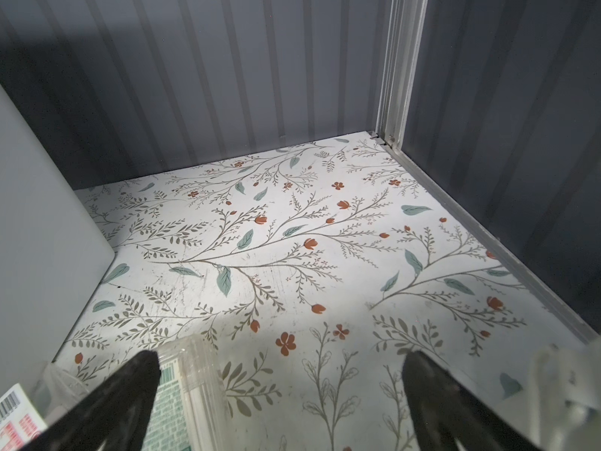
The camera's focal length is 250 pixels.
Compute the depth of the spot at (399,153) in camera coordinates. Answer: Estimated at 482 mm.
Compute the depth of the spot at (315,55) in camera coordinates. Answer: Estimated at 397 mm.
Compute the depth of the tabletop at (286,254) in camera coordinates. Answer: Estimated at 273 mm.
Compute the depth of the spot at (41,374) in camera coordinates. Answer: Estimated at 193 mm.
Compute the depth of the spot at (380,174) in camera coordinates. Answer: Estimated at 364 mm.
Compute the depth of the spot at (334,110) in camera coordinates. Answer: Estimated at 460 mm.
